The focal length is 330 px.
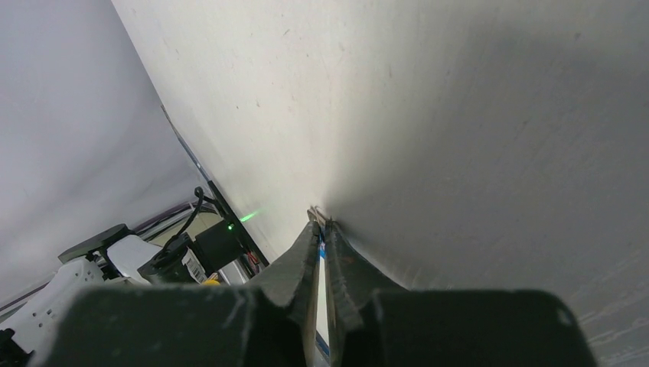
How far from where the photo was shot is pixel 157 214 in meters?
0.80

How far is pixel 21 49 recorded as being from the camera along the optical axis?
0.45m

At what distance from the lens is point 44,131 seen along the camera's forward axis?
0.53 metres

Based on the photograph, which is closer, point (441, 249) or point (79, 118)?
point (441, 249)

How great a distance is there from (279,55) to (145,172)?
0.70m

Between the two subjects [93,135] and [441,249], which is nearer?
[441,249]

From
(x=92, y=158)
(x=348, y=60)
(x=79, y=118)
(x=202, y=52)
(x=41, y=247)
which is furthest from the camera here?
(x=41, y=247)

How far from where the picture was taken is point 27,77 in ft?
1.56

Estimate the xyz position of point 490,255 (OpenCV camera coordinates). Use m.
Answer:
(0.034, 0.014, 0.068)

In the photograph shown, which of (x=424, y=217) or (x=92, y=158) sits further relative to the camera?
(x=92, y=158)

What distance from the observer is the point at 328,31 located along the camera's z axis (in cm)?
8.0

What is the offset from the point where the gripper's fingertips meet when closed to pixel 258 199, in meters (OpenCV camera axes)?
(-0.054, -0.006, 0.127)

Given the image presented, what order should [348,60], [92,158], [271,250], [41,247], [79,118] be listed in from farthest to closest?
[41,247], [92,158], [79,118], [271,250], [348,60]

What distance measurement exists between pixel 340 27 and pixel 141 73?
2.011ft

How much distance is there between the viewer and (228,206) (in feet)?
1.66

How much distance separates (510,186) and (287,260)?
0.06 metres

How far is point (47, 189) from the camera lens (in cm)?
59.6

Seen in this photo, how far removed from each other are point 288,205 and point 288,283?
12.2 cm

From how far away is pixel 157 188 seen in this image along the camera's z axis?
29.50 inches

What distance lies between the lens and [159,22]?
0.818ft

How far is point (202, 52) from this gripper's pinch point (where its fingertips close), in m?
0.13

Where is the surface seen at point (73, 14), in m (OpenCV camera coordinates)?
(-0.357, -0.244, 0.463)

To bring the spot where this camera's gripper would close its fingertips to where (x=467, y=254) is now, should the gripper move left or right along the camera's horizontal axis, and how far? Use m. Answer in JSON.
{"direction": "right", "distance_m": 0.034}

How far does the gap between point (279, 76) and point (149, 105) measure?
597mm

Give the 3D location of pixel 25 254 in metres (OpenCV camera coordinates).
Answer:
(-0.593, 0.134, 0.648)

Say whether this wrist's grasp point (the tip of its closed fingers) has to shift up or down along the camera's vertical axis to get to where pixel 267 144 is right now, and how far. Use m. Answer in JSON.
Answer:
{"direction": "up", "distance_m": 0.040}

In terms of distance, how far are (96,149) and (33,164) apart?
9.3cm
